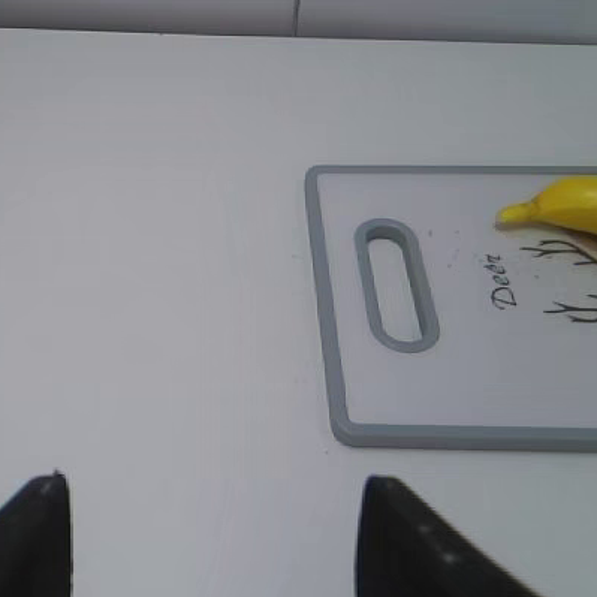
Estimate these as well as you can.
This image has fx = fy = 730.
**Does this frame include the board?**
Yes.

